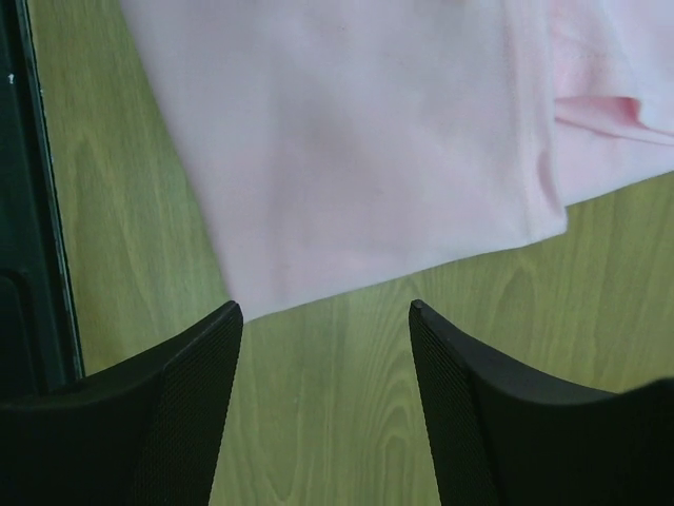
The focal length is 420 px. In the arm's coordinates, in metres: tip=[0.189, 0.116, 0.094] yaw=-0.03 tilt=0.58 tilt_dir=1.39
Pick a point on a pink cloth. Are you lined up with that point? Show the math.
Pink cloth: at (373, 141)
Going straight down, the gripper lands at: (314, 251)
Error right in the picture ~ 0.031 m
Error up in the picture ~ 0.055 m
Picture right, in the arm's axes = (cos(yaw), sin(yaw)) = (cos(-0.03), sin(-0.03)) = (1.000, -0.030)
Picture up, in the arm's axes = (-sin(yaw), cos(yaw)) = (0.030, 1.000)
Move = error right * picture right + error up * picture up = 0.031 * (1.000, -0.030) + 0.055 * (0.030, 1.000) = (0.033, 0.054) m
Goal = tip + move = (0.189, 0.116) + (0.033, 0.054) = (0.222, 0.170) m
Length of the move = sqrt(0.033**2 + 0.054**2) = 0.063 m
Lined up (within 0.02 m)? 0.063 >= 0.02, so no
